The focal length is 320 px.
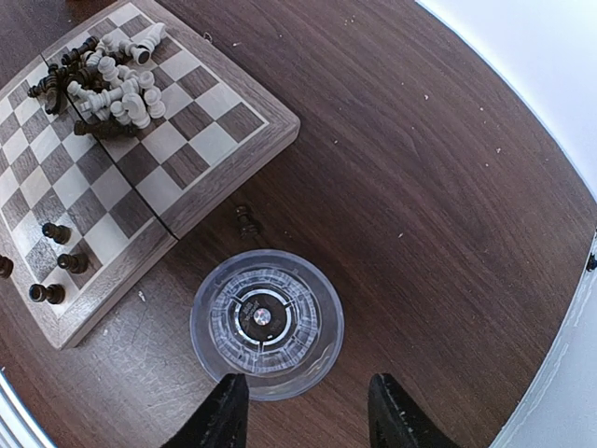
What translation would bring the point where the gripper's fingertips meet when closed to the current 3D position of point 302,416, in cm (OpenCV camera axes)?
(-0.2, 10.9, 13.9)

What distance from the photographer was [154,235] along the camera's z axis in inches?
8.76

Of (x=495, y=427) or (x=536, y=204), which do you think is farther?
(x=536, y=204)

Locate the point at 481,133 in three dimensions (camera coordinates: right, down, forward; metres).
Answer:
(0.218, -0.107, 0.335)

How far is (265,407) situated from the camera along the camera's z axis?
0.750 ft

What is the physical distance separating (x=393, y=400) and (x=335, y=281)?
7.48 inches

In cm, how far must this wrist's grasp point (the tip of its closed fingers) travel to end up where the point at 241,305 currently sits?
15.7

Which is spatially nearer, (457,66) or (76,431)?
(76,431)

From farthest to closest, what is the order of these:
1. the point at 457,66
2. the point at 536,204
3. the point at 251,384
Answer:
the point at 457,66 > the point at 536,204 > the point at 251,384

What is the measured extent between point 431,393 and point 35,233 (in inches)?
15.12

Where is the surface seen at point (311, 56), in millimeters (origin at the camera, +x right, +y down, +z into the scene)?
(9, -182, 318)

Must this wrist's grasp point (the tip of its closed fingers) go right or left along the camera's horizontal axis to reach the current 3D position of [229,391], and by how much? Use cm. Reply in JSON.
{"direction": "left", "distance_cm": 2.3}

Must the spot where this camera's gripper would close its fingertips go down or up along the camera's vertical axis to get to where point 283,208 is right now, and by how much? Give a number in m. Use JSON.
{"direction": "up", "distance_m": 0.066}

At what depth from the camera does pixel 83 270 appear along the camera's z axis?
0.668 ft

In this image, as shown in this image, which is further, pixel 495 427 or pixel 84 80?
pixel 495 427

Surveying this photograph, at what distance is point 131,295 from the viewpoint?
0.23 metres

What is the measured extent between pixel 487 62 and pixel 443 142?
21.2 cm

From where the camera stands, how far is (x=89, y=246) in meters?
0.21

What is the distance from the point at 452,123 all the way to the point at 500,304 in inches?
8.29

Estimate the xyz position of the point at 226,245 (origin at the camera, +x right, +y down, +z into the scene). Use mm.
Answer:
(-64, 20, 256)

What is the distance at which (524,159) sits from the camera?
1.120ft

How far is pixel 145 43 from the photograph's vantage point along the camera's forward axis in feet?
0.81

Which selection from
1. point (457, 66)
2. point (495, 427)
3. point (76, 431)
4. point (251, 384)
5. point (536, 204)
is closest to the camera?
point (251, 384)

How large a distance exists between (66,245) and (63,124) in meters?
0.12

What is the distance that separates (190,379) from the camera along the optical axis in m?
0.22

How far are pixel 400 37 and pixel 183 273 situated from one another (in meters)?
0.38

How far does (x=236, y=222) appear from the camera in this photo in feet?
0.86
